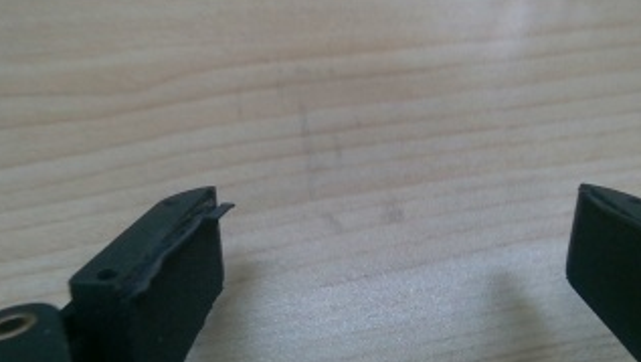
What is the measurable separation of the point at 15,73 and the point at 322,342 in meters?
0.123

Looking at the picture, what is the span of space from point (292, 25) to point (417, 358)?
113mm

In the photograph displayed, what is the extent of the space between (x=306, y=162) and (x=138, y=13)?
0.082 meters

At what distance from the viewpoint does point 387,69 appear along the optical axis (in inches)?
5.61

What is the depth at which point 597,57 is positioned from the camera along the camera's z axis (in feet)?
0.480

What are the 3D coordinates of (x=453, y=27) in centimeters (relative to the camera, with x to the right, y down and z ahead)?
(4.7, -5.5, 15.3)

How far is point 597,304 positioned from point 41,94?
156 mm

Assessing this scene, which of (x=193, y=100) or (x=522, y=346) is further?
(x=193, y=100)

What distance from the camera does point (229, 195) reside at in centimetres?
12.2

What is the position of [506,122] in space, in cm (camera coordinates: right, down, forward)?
(5.8, -1.8, 13.3)

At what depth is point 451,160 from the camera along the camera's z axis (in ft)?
0.413

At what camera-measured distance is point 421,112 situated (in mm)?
134

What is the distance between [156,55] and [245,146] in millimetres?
46

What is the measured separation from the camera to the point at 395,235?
0.378 feet

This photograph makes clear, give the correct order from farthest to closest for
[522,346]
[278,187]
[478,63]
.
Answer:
[478,63]
[278,187]
[522,346]

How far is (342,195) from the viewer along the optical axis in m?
0.121

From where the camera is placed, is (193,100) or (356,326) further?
(193,100)

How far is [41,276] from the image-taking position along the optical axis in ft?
0.361

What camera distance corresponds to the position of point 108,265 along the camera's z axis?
0.066m

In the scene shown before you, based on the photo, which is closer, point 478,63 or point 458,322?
point 458,322

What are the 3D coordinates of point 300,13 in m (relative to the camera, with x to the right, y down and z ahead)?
(-0.007, -0.059, 0.155)

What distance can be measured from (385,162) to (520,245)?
43mm

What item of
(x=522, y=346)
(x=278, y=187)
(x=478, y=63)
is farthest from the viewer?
(x=478, y=63)
